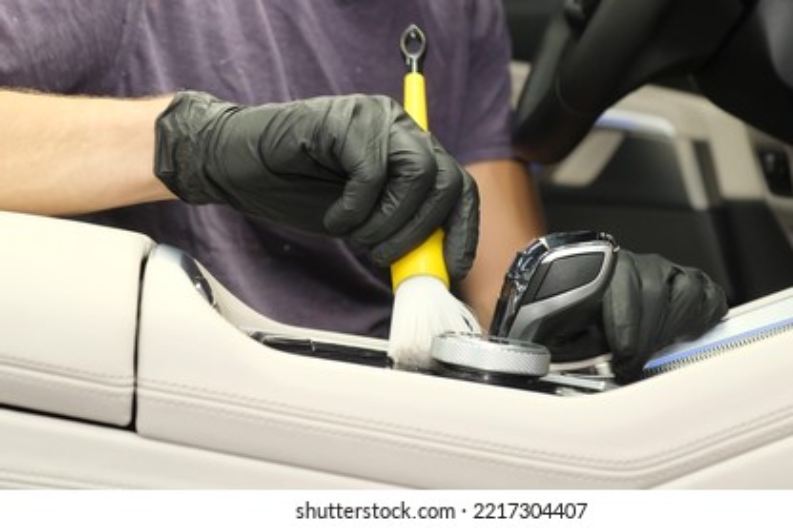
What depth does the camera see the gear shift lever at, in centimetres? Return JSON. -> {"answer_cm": 105.5}
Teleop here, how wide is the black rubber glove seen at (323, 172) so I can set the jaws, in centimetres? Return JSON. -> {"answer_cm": 8.1}
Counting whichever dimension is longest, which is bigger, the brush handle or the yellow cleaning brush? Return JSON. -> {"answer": "yellow cleaning brush"}
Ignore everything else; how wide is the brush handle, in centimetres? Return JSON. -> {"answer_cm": 3.7}
